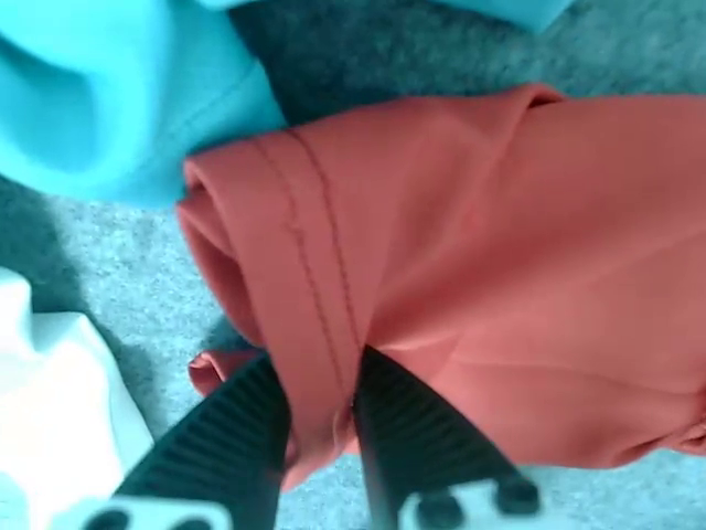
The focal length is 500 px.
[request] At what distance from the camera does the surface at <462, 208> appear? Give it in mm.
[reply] 122 millimetres.
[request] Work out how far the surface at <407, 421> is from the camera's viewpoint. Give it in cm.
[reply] 9.5 centimetres.
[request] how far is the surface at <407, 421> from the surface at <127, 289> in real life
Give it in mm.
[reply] 99 millimetres.
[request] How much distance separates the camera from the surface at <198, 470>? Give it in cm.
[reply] 8.5 centimetres.
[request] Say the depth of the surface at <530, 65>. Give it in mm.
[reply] 125 millimetres.
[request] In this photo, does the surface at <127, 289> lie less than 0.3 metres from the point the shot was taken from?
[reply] Yes.
